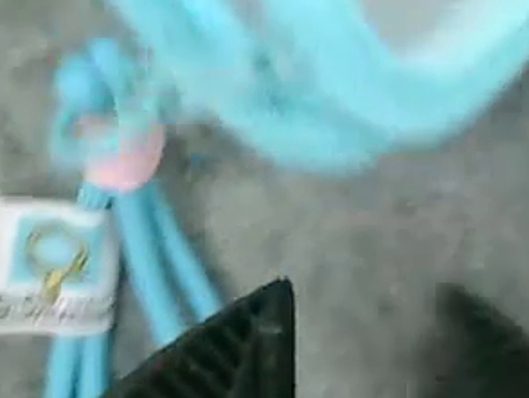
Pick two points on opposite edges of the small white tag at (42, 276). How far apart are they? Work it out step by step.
Physical size: about 2.8 cm
Edges: (37, 333), (49, 200)
Apparent size = sqrt((49 - 37)^2 + (333 - 200)^2) = 134 px
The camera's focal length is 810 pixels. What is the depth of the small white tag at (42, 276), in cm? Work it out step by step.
Distance from the camera = focal length * physical size / apparent size = 810 * 2.8 / 134 = 16.9 cm
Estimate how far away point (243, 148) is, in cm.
18.1
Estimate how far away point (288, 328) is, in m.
0.12
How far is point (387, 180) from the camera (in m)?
0.19
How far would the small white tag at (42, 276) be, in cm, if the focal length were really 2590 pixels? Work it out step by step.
Distance from the camera = focal length * physical size / apparent size = 2590 * 2.8 / 134 = 54.1 cm
